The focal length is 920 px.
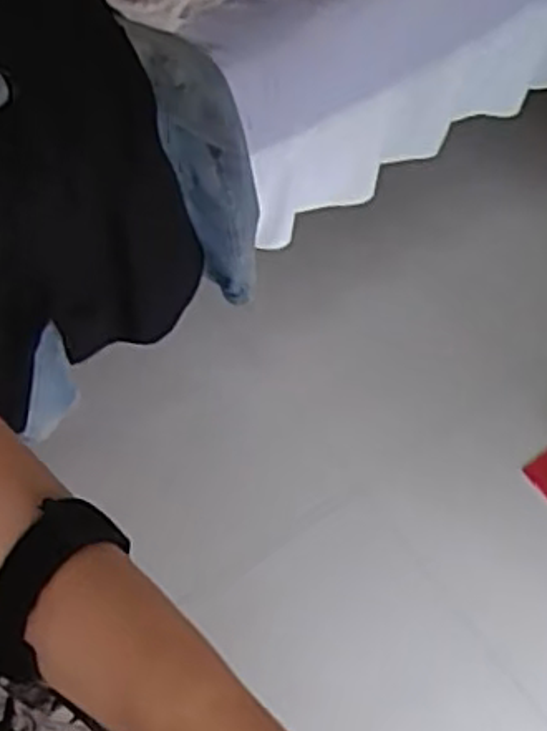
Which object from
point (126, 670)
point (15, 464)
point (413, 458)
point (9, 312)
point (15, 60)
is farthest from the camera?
point (413, 458)

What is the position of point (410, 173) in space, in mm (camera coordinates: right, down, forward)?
(237, -335, 1688)

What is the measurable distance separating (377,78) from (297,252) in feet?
1.551

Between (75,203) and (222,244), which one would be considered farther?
(222,244)

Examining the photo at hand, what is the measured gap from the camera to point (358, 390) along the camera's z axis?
1636mm

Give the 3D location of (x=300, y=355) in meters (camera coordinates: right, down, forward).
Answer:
(0.047, -0.016, 1.655)

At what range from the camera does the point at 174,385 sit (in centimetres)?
158.8

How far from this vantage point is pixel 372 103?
4.373 feet

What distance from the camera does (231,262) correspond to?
1.249 m

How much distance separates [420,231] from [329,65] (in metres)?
0.577

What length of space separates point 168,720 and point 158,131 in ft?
2.753

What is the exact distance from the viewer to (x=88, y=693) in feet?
1.113

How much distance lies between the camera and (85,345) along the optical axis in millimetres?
1263

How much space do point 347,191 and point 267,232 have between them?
160mm

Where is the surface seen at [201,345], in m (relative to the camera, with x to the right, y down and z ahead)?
(-0.127, -0.034, 1.614)

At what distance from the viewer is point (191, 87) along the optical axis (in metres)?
1.082

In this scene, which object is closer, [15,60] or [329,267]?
[15,60]

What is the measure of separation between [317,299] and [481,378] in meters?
0.320

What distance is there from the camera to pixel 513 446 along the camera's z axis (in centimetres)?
155.8

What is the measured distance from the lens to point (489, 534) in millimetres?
1524

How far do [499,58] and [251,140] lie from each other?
0.534m

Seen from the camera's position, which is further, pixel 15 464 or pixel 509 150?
pixel 509 150

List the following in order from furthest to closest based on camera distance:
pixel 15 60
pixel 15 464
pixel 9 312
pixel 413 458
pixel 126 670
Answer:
1. pixel 413 458
2. pixel 9 312
3. pixel 15 60
4. pixel 15 464
5. pixel 126 670
